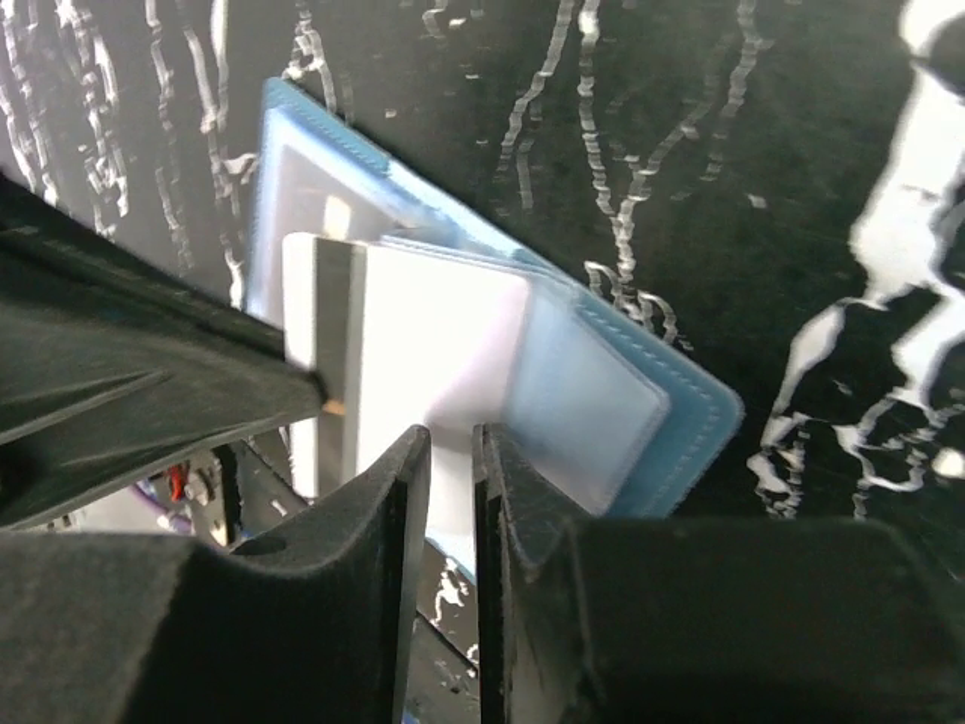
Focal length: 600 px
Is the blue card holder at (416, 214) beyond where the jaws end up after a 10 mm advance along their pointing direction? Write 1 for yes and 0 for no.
1
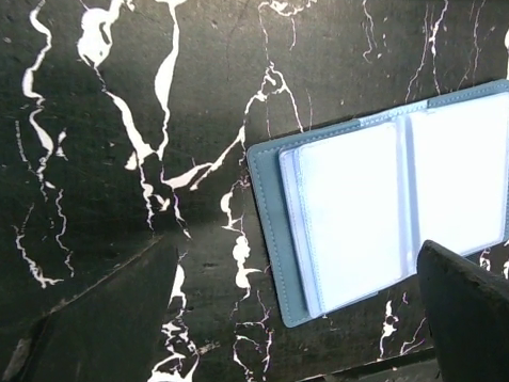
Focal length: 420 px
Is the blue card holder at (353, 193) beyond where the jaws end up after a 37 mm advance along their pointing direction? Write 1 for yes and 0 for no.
1
